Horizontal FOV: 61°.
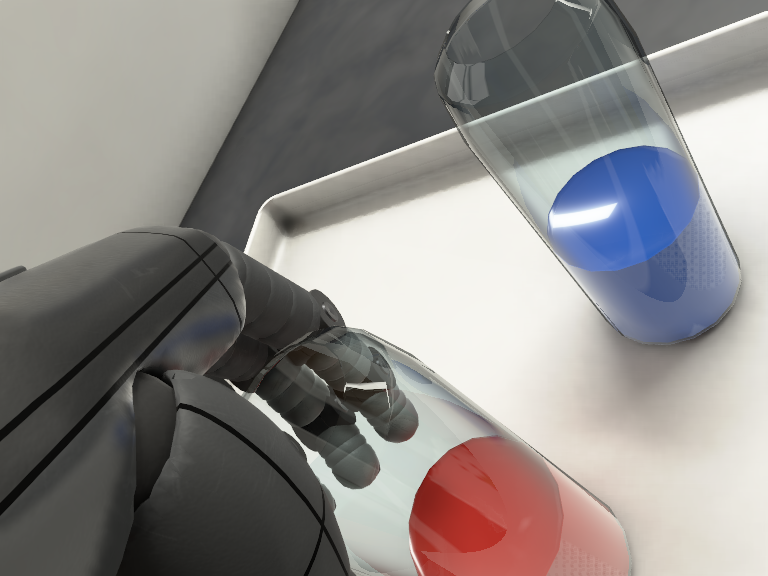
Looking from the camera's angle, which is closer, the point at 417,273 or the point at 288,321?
the point at 288,321

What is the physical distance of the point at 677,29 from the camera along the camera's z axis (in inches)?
10.79

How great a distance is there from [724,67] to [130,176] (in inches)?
14.32

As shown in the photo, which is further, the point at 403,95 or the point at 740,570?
the point at 403,95

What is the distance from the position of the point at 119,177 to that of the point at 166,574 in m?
0.412

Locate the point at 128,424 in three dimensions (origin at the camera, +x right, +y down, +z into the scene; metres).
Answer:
(-0.027, 0.014, 0.068)

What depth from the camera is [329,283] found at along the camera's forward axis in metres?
0.322

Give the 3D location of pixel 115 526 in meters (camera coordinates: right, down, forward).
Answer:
(-0.027, 0.024, 0.065)

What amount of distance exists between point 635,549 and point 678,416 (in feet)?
0.130

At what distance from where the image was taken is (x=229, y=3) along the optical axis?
50.8cm

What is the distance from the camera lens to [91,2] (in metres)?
0.428

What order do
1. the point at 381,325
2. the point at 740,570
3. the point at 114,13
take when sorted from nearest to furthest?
the point at 740,570 → the point at 381,325 → the point at 114,13

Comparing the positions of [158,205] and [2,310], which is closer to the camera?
[2,310]

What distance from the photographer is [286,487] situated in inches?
3.14

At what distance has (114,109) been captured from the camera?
1.437ft

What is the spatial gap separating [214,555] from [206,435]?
13 mm

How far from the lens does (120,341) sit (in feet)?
0.247

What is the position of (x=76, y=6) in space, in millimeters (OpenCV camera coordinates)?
(-199, -182, 420)

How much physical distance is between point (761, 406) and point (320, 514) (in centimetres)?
14.4

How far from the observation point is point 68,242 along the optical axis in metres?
0.415

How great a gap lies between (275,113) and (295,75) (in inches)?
1.45

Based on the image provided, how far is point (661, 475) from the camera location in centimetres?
18.3

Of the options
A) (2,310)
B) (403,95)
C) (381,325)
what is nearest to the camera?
(2,310)
